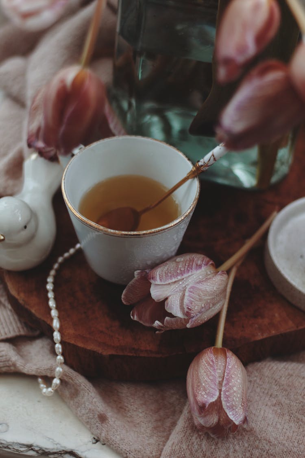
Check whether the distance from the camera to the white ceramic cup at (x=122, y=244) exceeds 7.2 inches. yes
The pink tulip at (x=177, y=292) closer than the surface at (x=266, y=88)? no
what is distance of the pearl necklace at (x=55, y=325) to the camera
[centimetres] I'd estimate 41.0 centimetres.
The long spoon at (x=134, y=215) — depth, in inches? I'd say 16.9 inches.
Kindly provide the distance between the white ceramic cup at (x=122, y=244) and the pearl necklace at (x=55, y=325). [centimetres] The distance is about 7.2 centimetres.
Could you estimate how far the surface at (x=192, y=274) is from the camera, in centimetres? It's roughly 37.6 centimetres from the lens.
